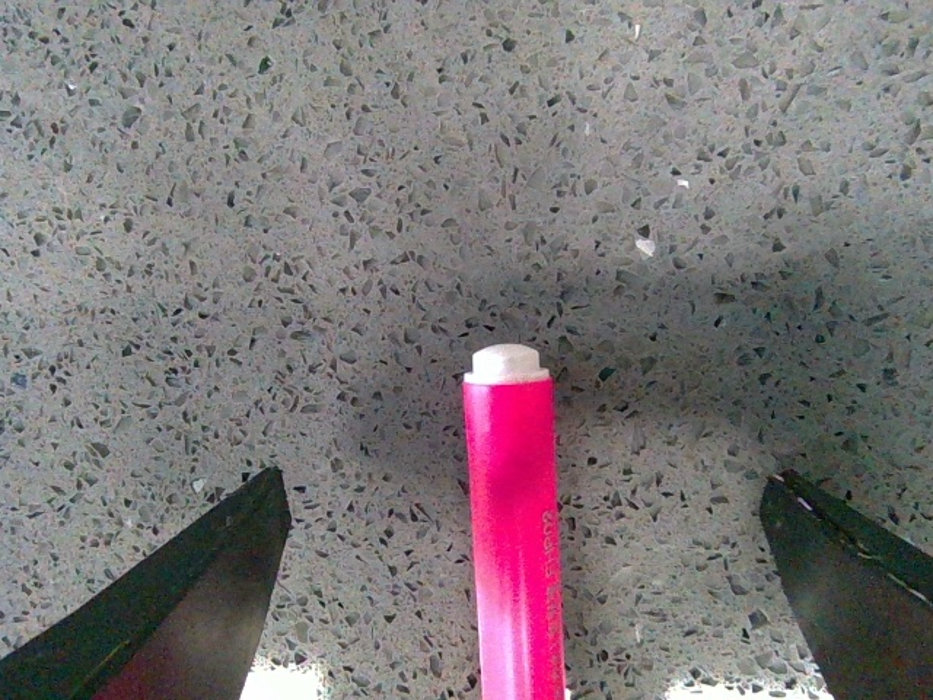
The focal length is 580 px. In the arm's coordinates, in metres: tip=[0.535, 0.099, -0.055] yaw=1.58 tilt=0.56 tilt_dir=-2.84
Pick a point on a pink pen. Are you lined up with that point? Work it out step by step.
Pink pen: at (515, 525)
Where the gripper would land: (512, 487)
Offset right in the image: about 0.001 m
Offset up in the image: about -0.006 m
Image right, in the arm's axes = (cos(yaw), sin(yaw)) = (cos(1.58), sin(1.58)) = (-0.009, 1.000)
Image up, in the arm's axes = (-sin(yaw), cos(yaw)) = (-1.000, -0.009)
Move = offset right * image right + offset up * image up = 0.001 * (-0.009, 1.000) + (-0.006) * (-1.000, -0.009) = (0.006, 0.001) m
Goal = tip + move = (0.535, 0.099) + (0.006, 0.001) = (0.541, 0.100) m
Distance to move = sqrt(0.006^2 + 0.001^2) = 0.006 m
Lined up (within 0.02 m)? 0.006 < 0.02, so yes
